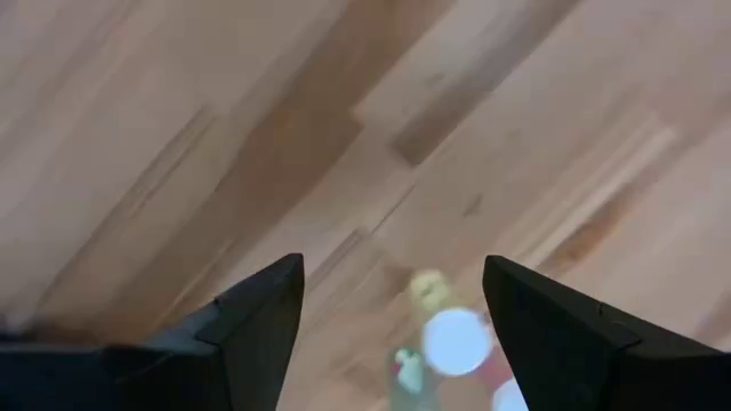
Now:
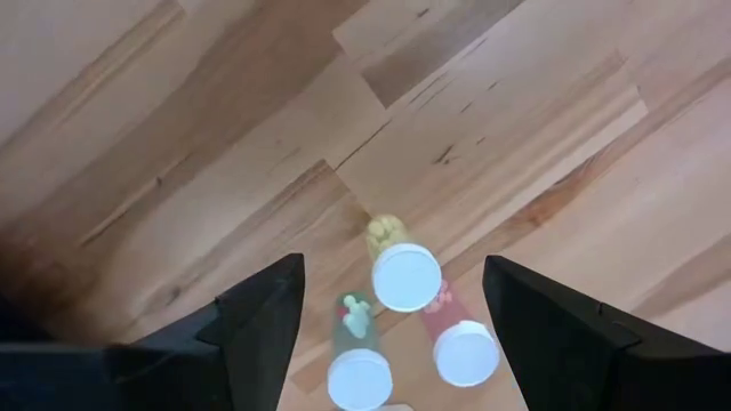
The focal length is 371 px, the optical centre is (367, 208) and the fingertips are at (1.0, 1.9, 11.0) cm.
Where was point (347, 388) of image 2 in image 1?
out of view
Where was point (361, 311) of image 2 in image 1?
[414, 365]
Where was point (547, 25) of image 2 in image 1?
[559, 69]
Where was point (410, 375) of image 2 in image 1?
out of view
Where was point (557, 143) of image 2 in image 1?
[586, 178]
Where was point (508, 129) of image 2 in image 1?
[535, 171]
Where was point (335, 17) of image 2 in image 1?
[353, 97]
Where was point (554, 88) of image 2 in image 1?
[574, 127]
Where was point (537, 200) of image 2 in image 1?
[574, 235]
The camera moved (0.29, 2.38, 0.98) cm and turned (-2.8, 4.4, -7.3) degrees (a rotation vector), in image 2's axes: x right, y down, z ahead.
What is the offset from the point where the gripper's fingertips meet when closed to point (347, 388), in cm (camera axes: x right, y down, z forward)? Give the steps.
In image 1: out of view, so can't triangulate
Depth by eye ~ 16.0 cm
Right of the camera = (x - centre x) * depth / focal length = (347 - 367) * 16.0 / 371 = -0.9 cm
Down from the camera = (y - centre y) * depth / focal length = (388 - 208) * 16.0 / 371 = 7.8 cm
Offset = (right, down, depth) - fingertips = (-0.9, 7.8, 16.0) - (1.0, 1.9, 11.0) = (-1.9, 5.9, 5.0) cm
Would the fingertips close on that exact spot? no
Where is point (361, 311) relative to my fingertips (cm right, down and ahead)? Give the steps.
In image 1: (414, 365)
Lens distortion: small
With the camera's turn undone = (414, 365) rotated by (2.8, -4.4, 7.3) degrees = (366, 346)
Disparity in y = 346 - 311 = 35 px
Pixels from centre = 346 - 208 = 138 px
Depth = (focal length * move down - pixels from centre * move ahead) / disparity = (371 * 2.38 - 138 * 0.98) / 35 = (882.98 - 135.24) / 35 = 747.74 / 35 = 21.4 cm
Right of the camera = (x - centre x) * depth / focal length = (361 - 367) * 21.4 / 371 = -0.3 cm
Down from the camera = (y - centre y) * depth / focal length = (311 - 208) * 21.4 / 371 = 5.9 cm
Offset = (right, down, depth) - fingertips = (-0.3, 5.9, 21.4) - (1.0, 1.9, 11.0) = (-1.3, 4.0, 10.4) cm
Would the fingertips close on that exact spot? no
